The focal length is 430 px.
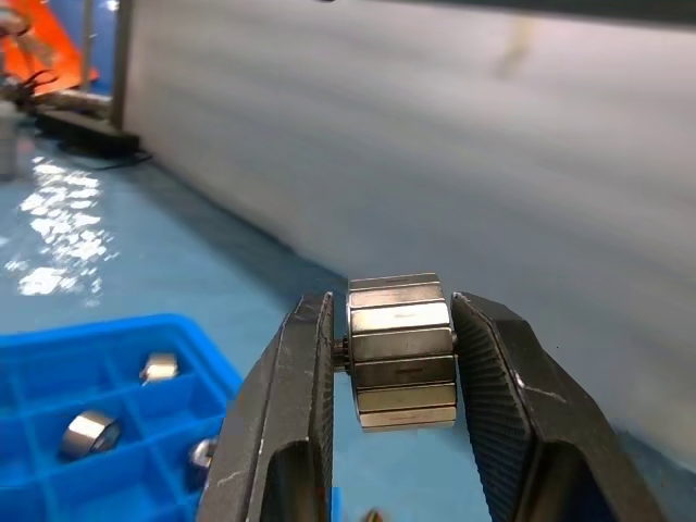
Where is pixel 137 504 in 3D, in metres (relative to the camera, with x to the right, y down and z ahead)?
(-0.117, 0.141, 0.244)

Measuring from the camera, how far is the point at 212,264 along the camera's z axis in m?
0.621

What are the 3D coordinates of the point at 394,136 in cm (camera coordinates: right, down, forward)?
(8.2, -18.8, 64.7)

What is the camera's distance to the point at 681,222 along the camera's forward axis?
439 mm

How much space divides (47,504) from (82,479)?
0.018m

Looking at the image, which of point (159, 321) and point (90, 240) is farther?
point (90, 240)

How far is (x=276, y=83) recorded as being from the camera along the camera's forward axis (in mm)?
764

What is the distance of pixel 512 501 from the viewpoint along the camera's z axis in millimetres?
66

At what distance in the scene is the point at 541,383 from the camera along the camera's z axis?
66mm

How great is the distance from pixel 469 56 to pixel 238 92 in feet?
1.494

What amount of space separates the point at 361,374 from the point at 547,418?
4.1cm

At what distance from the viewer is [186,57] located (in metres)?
0.888

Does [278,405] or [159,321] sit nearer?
[278,405]

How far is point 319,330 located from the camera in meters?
0.081

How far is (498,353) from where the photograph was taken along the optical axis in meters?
0.072

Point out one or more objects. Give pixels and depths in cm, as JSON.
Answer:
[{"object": "faceted silver roller", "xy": [401, 349], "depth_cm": 9.1}]

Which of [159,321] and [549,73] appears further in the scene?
[549,73]

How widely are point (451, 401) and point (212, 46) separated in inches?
36.25
